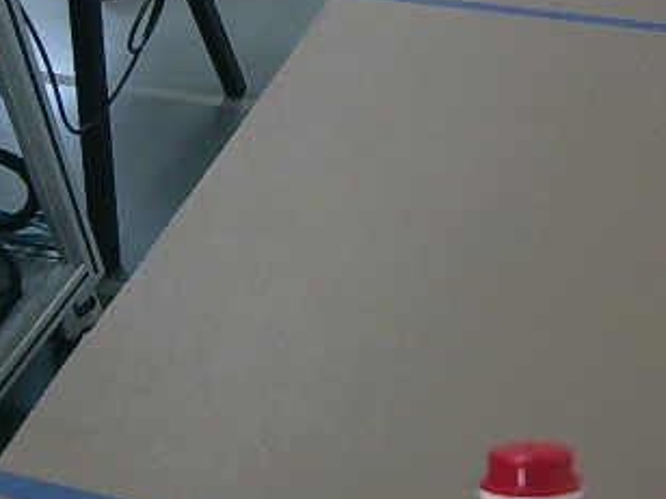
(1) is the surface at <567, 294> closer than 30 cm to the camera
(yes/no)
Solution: no
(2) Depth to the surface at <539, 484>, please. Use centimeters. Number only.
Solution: 15.1
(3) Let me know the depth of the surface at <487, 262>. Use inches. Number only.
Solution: 18.6
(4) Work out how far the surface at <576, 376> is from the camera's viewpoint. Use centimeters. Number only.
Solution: 41.8
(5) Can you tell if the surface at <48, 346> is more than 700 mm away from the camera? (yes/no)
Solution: yes
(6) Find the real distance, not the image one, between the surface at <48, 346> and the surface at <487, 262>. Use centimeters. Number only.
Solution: 125.5
